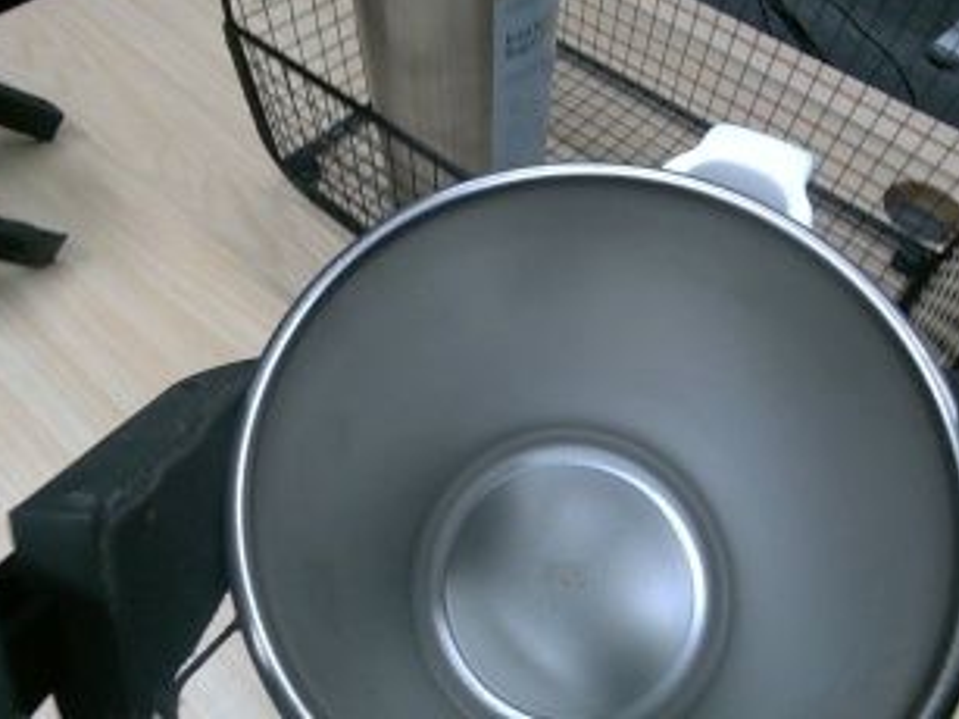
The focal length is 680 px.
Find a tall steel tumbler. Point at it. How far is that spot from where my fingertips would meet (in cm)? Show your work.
Where the fingertips would meet: at (574, 383), depth ≈ 11.2 cm
Tall steel tumbler: at (454, 23), depth ≈ 25.2 cm
Forward = object depth − fingertip depth = 25.2 − 11.2 = 14.0 cm
Right of the fingertips ≈ -3.3 cm
Down from the fingertips ≈ -12.6 cm
Distance = √(forward² + right² + down²) = √(14.0² + (-3.3)² + (-12.6)²) = 19.1 cm
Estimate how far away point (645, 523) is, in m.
0.107
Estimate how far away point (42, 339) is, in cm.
33.2
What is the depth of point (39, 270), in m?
0.353
